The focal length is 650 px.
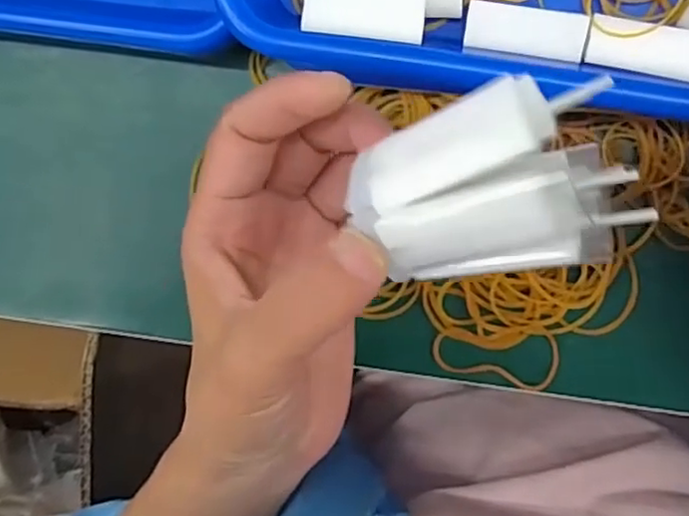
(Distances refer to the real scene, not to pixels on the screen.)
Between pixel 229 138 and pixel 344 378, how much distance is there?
9.7 cm

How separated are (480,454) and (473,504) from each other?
0.152 feet

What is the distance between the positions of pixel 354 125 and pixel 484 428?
193mm

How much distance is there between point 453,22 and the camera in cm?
24.4

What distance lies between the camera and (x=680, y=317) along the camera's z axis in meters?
0.281

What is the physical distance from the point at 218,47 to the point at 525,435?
0.229 metres

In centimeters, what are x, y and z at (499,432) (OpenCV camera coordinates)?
(7.6, 8.2, 32.6)

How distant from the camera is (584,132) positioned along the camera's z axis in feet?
0.861

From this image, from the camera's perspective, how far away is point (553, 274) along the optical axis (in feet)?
0.910

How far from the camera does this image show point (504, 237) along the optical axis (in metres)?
0.155

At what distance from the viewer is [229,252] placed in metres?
0.212

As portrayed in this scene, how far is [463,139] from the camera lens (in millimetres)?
160

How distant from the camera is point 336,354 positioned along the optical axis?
0.233 metres

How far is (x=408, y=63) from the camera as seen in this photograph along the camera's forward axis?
23.1cm

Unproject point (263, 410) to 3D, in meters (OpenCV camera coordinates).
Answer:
(-0.022, 0.042, 0.194)

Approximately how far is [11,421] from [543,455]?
62.9 centimetres

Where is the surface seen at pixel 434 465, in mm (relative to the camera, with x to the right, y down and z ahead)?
(44, 95, 322)
